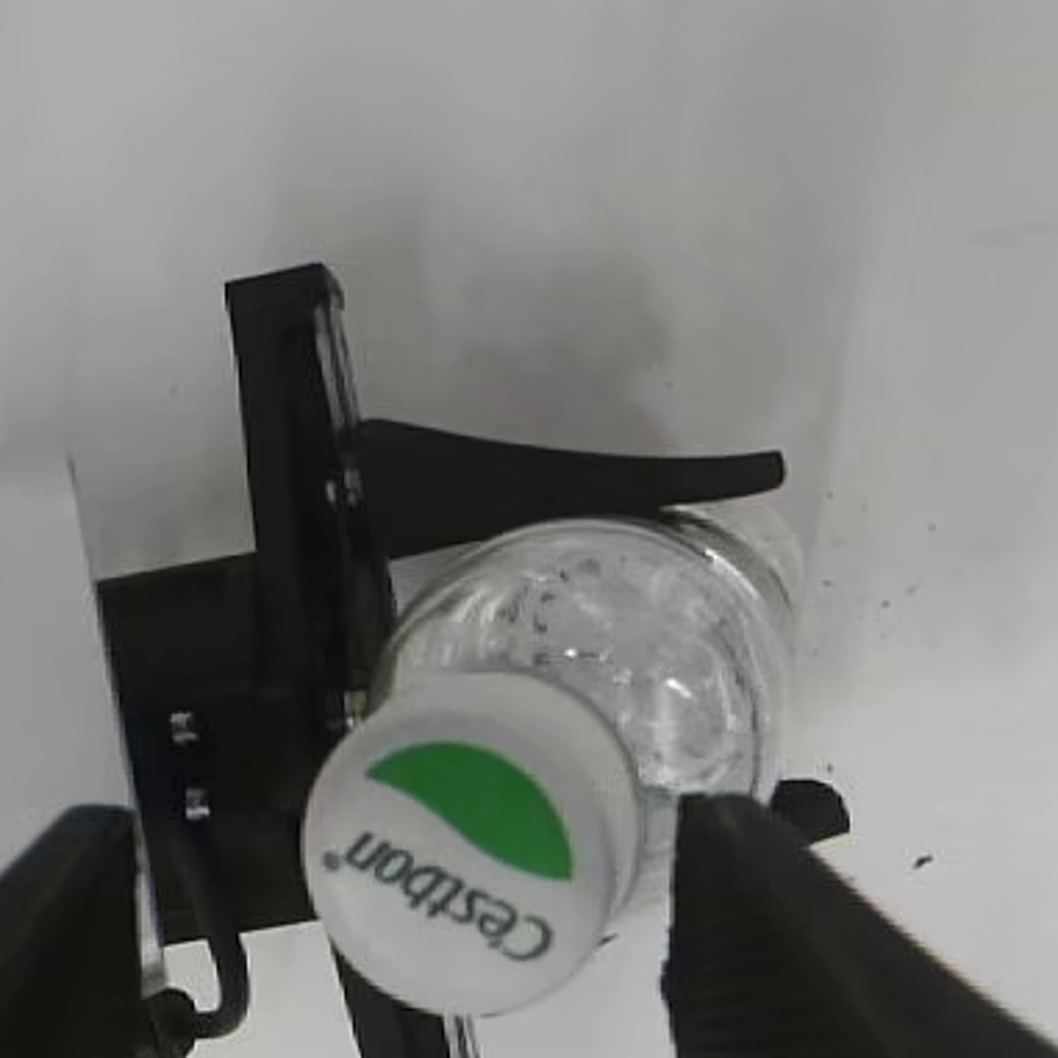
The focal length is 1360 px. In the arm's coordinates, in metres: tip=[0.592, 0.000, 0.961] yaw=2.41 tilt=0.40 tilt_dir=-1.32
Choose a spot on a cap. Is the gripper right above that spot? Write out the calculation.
Cap: at (484, 870)
Spot straight below the gripper: (419, 887)
Offset right in the picture ≈ 0.006 m
Offset up in the picture ≈ 0.003 m
Picture right, in the arm's axes = (cos(yaw), sin(yaw)) = (cos(2.41), sin(2.41)) = (-0.744, 0.668)
Picture up, in the arm's axes = (-sin(yaw), cos(yaw)) = (-0.668, -0.744)
Move = offset right × picture right + offset up × picture up = 0.006 × (-0.744, 0.668) + 0.003 × (-0.668, -0.744) = (-0.006, 0.002) m
New position = tip + move = (0.592, 0.000) + (-0.006, 0.002) = (0.586, 0.002) m
Length of the move = √((-0.006)² + 0.002²) = 0.006 m
Lined up (within 0.02 m)? 0.006 < 0.02, so yes
